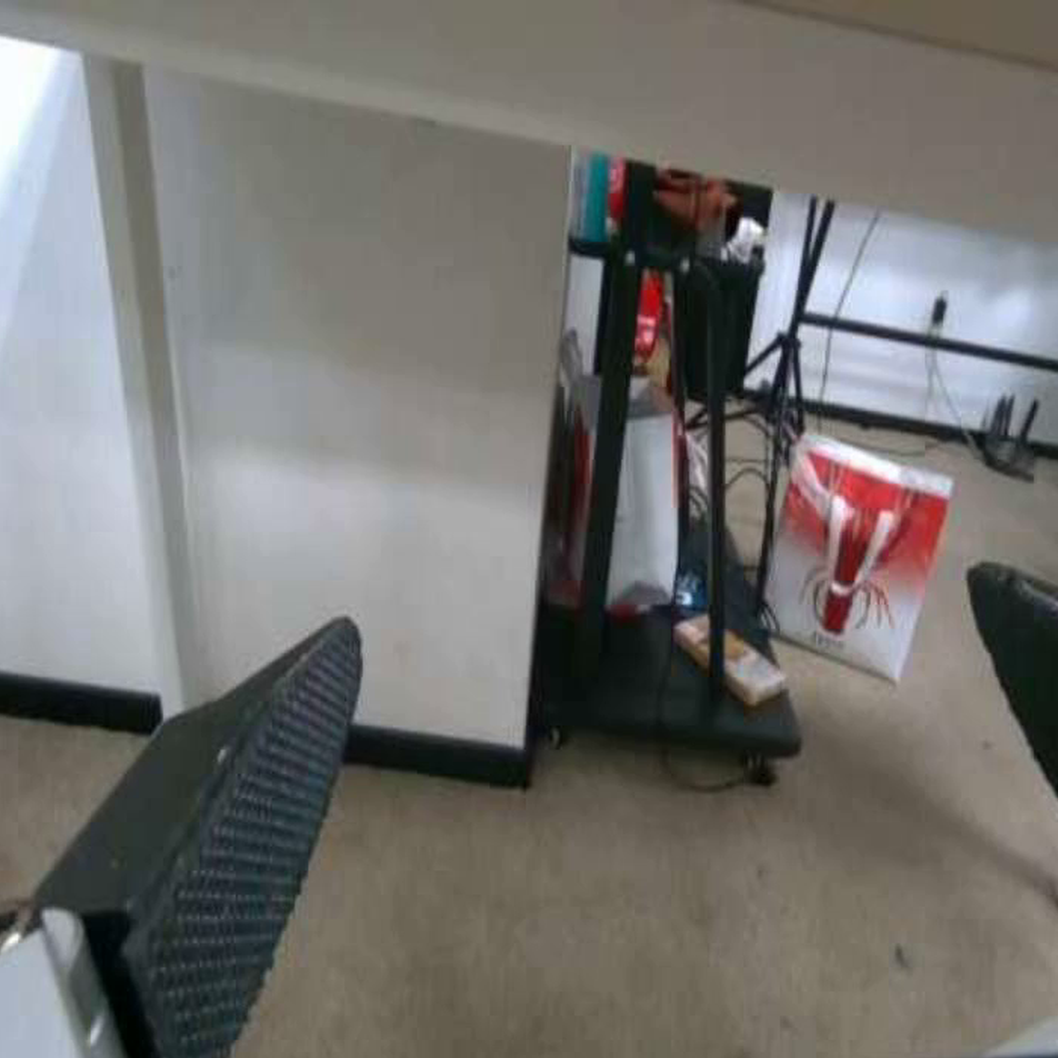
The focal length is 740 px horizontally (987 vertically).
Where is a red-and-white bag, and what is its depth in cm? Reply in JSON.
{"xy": [863, 516], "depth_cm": 135.1}
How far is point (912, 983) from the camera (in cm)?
87.3
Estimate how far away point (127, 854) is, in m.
0.07
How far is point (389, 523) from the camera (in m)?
0.90
